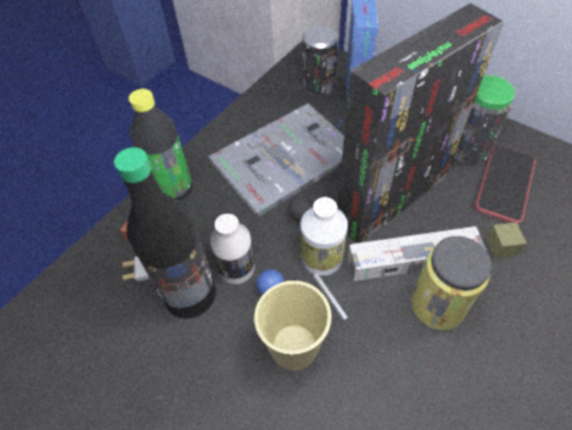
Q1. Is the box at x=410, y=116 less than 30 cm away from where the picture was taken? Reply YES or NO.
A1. NO.

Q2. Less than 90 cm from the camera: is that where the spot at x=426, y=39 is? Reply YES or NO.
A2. YES.

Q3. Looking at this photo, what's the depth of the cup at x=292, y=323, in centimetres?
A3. 67.3

